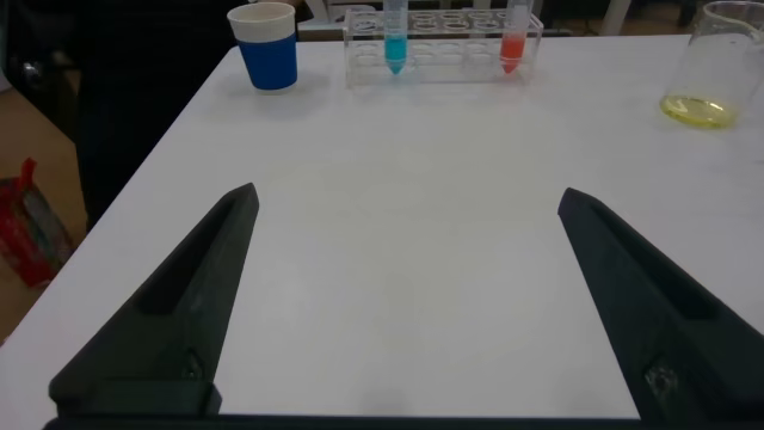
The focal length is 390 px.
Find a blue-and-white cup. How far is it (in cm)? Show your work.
Pixel: (260, 22)
Edge pixels: (239, 48), (296, 44)
Size in pixels = sqrt((296 - 239)**2 + (48 - 44)**2) = 57 px
Physical size ~ 6.4 cm
Distance from the camera = focal length * physical size / size in pixels = 390 * 6.4 / 57 = 43.8 cm
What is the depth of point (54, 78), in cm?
79.0
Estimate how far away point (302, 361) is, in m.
0.234
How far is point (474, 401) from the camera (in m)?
0.215
